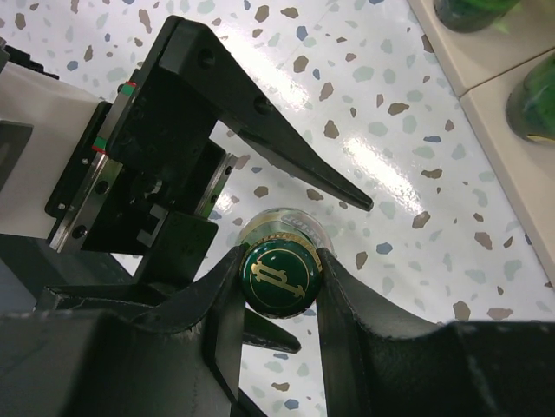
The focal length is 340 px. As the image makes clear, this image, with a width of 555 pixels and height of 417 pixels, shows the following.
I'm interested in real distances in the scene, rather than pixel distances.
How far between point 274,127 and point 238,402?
339mm

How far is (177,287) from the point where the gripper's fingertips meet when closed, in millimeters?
80

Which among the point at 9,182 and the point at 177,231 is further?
the point at 177,231

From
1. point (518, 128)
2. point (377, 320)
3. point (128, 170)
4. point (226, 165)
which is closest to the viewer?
point (377, 320)

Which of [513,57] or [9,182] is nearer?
[9,182]

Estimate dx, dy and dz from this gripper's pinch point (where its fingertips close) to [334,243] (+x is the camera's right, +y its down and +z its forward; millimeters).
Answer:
(54, 13, 208)

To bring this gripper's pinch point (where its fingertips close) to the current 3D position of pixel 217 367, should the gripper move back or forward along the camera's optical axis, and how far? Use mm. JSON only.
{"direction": "back", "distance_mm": 65}

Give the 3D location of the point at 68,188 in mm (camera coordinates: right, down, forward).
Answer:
(-87, -10, 136)

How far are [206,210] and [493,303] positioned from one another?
29.3cm

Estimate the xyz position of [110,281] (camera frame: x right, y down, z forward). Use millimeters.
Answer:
(-207, 80, 404)

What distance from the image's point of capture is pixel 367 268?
351mm

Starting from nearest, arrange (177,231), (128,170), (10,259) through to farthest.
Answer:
(128,170) < (177,231) < (10,259)

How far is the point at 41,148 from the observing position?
4.87 inches

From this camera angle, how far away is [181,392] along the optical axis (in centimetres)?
6.3

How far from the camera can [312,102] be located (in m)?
0.358

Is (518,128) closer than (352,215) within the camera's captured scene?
Yes

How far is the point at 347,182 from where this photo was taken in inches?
6.89

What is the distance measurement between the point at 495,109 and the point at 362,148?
0.121 meters

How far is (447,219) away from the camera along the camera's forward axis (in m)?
0.335

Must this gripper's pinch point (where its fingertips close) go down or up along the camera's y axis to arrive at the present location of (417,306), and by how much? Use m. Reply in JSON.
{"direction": "down", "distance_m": 0.075}

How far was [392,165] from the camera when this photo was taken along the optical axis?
13.54 inches

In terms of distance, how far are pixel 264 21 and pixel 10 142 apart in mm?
320

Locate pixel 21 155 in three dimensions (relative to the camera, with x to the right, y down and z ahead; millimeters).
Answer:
(-94, -21, 120)

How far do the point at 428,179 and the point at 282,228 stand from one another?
0.762ft

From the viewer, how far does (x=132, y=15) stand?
395 mm

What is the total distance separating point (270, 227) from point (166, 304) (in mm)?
85

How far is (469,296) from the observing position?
1.093ft
